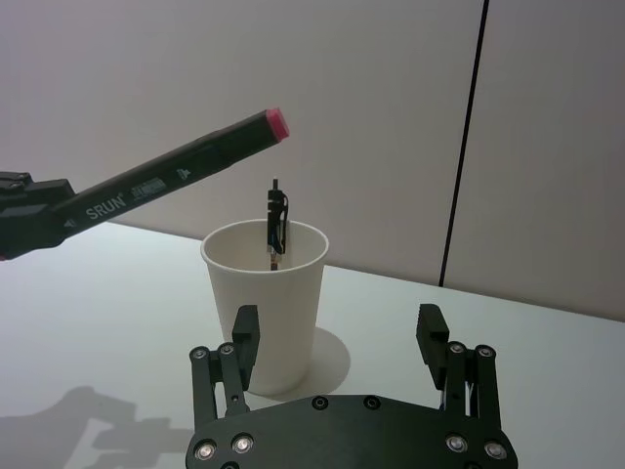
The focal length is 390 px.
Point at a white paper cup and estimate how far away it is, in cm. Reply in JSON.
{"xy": [285, 293], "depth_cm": 24.0}
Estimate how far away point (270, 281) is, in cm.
23.3
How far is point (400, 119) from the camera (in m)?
0.387
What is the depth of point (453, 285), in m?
0.436
